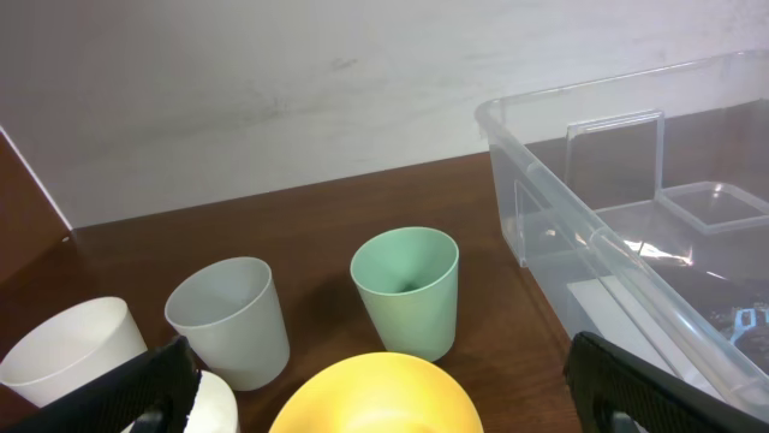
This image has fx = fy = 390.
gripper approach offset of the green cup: 203 mm
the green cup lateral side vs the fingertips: right
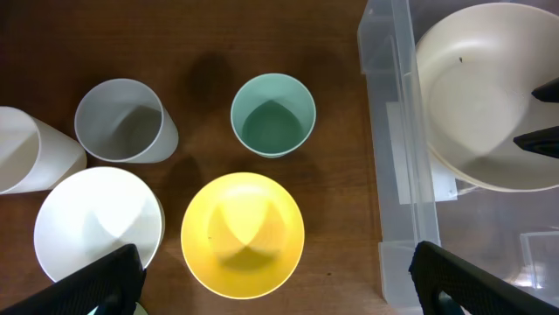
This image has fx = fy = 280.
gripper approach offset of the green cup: 252 mm
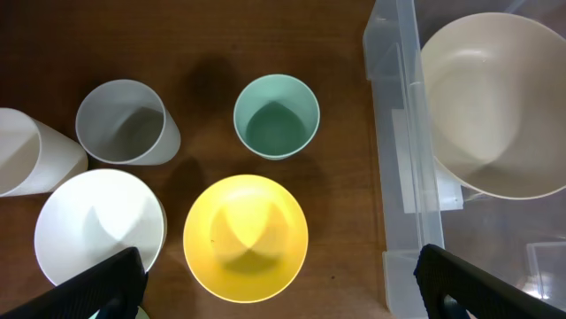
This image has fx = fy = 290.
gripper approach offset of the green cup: 252 mm
